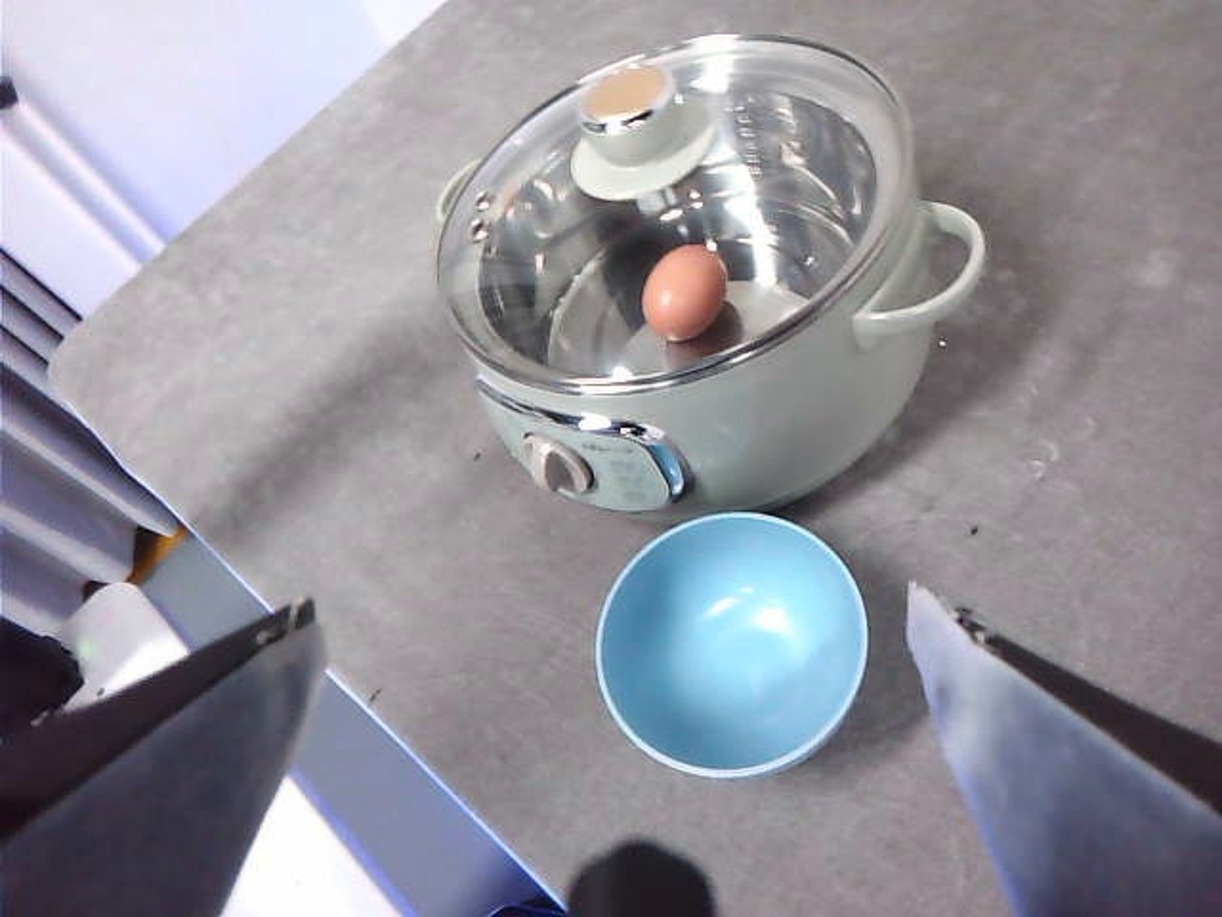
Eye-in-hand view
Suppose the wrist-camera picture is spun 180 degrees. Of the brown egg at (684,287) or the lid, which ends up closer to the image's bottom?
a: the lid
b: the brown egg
a
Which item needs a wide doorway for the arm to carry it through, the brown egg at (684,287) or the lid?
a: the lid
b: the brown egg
a
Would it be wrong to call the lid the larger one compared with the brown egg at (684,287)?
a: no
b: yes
a
